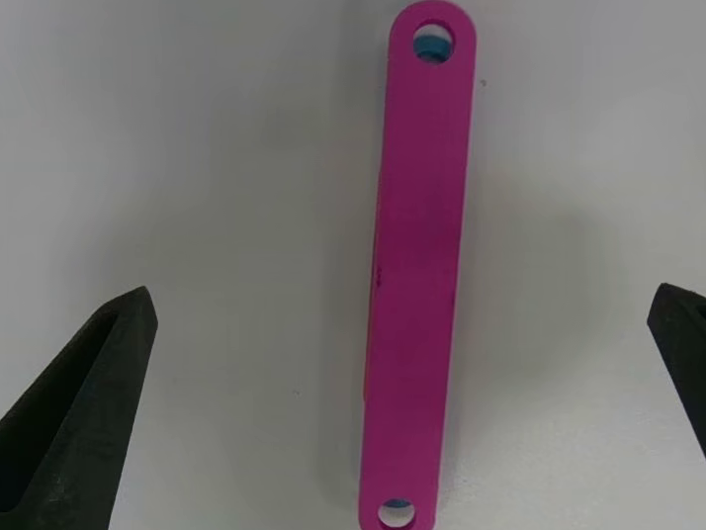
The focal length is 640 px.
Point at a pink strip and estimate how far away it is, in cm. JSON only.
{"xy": [429, 87], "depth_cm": 14.6}
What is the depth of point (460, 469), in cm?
17.2
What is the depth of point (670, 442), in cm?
17.2
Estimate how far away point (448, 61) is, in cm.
14.5
